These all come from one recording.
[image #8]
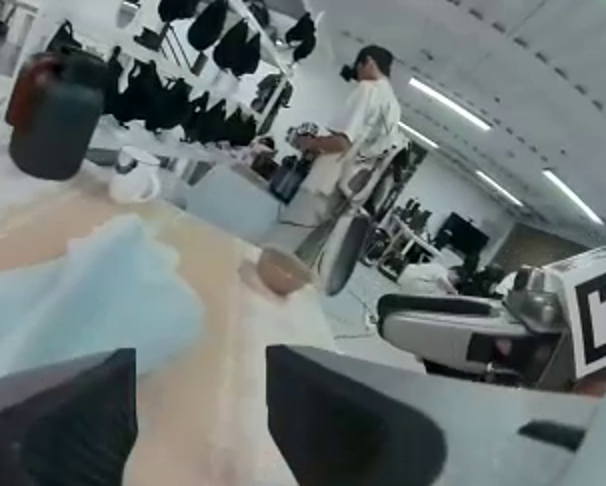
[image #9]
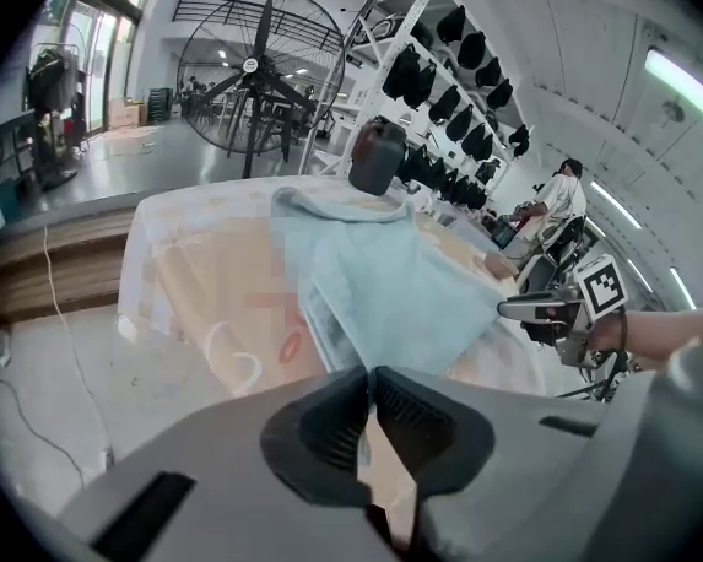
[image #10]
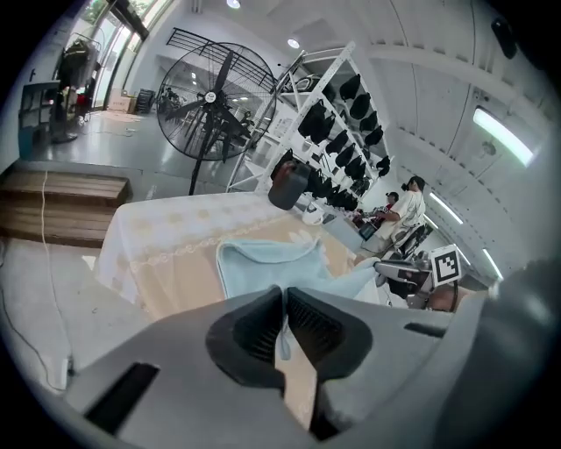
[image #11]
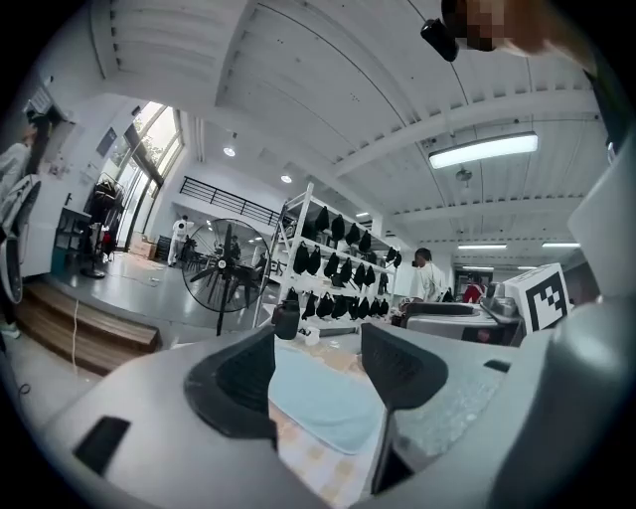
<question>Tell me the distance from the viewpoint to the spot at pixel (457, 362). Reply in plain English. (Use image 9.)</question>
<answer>19.5 cm or so.</answer>
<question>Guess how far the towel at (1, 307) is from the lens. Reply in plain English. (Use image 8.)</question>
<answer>17.0 cm.</answer>
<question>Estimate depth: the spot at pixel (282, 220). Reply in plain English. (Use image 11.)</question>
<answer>Maybe 184.3 cm.</answer>
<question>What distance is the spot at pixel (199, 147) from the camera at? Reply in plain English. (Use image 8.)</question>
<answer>161.4 cm or so.</answer>
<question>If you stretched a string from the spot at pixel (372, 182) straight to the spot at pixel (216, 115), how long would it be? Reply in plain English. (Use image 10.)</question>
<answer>About 242.9 cm, straight-line.</answer>
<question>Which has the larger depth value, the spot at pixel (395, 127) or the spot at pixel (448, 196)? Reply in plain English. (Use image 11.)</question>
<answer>It's the spot at pixel (448, 196).</answer>
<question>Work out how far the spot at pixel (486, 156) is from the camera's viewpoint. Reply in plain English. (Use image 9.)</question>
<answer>112.4 cm, roughly.</answer>
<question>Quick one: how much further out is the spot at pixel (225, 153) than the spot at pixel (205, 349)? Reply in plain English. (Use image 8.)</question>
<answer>That's about 158.3 cm.</answer>
